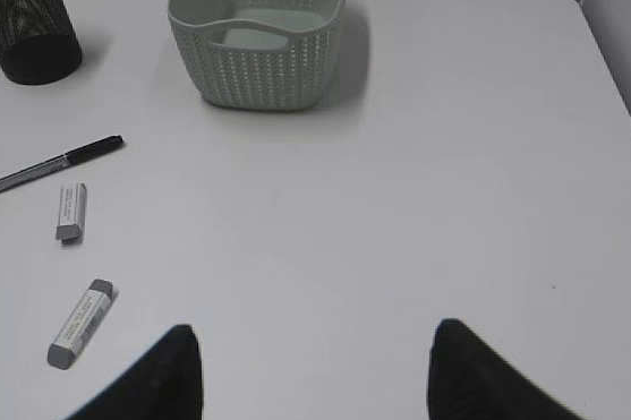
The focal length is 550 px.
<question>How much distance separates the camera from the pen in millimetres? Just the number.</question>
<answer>490</answer>
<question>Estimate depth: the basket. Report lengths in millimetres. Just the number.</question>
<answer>468</answer>
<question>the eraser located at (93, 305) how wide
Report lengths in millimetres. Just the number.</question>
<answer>19</answer>
